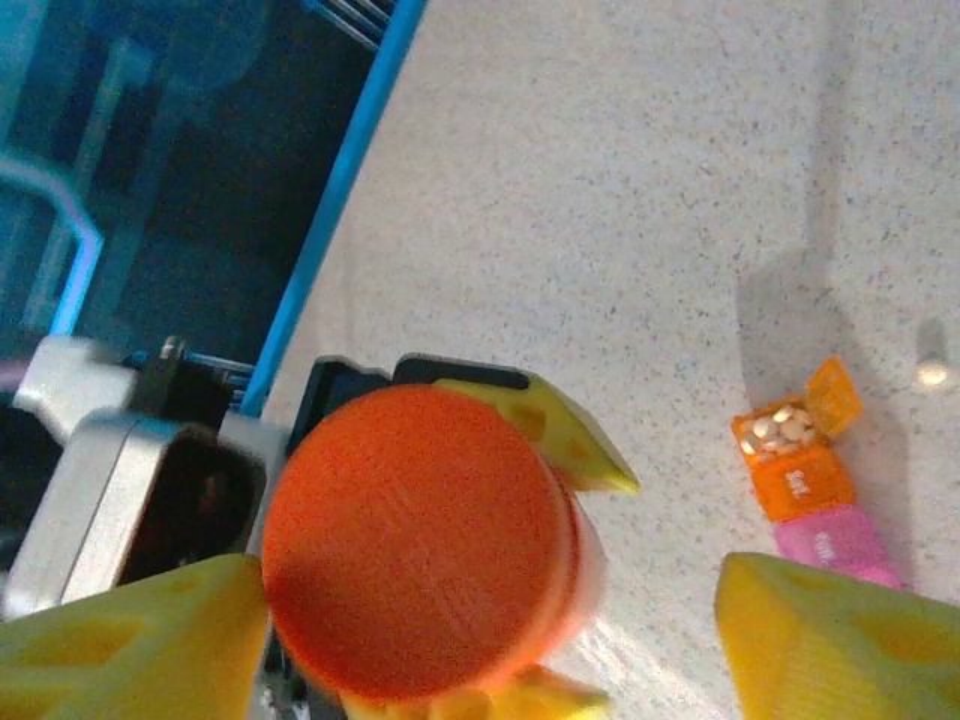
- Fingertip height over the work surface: 26.2cm
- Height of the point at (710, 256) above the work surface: 0.0cm
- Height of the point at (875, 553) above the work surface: 1.9cm
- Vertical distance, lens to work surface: 33.6cm
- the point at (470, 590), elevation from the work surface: 27.2cm
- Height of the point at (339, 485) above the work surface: 28.2cm
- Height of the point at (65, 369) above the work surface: 30.6cm
